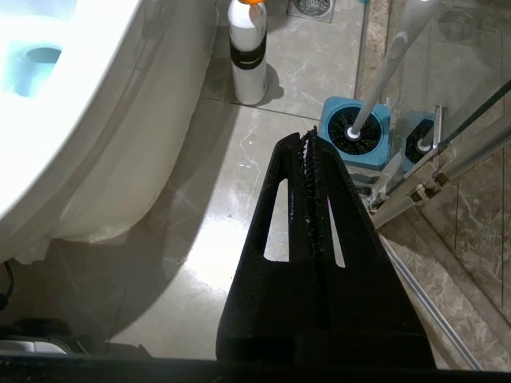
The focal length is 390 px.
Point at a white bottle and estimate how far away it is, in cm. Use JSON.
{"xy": [246, 7], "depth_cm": 53.2}
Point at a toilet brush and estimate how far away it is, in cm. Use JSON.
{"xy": [356, 121], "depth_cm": 53.9}
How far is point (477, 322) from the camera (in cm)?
59.4
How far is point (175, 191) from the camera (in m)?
0.70
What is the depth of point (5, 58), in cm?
51.5
